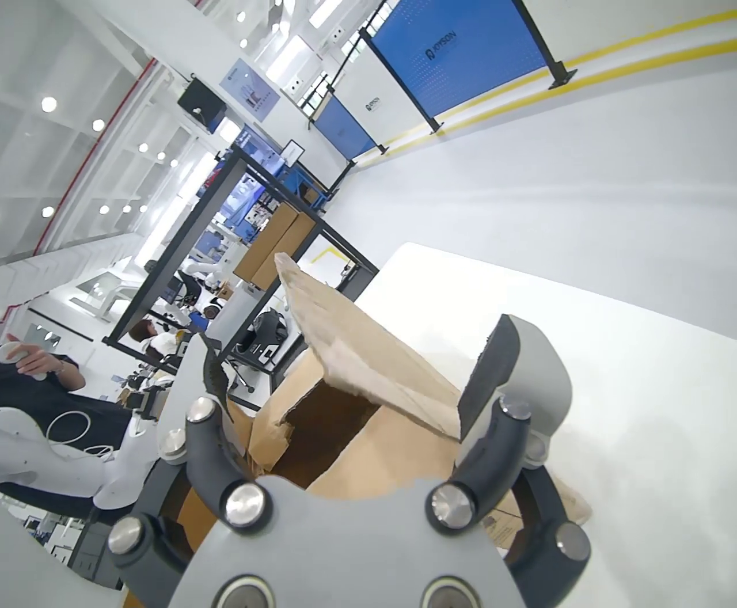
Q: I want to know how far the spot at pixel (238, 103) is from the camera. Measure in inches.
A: 143.3 inches from the camera.
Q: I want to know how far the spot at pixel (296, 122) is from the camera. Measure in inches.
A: 156.0 inches from the camera.
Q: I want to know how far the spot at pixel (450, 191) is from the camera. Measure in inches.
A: 78.1 inches from the camera.
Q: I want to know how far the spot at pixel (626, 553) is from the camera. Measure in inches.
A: 7.3 inches from the camera.
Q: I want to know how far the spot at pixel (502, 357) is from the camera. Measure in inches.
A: 3.2 inches from the camera.
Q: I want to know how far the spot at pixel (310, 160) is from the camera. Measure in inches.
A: 164.1 inches from the camera.
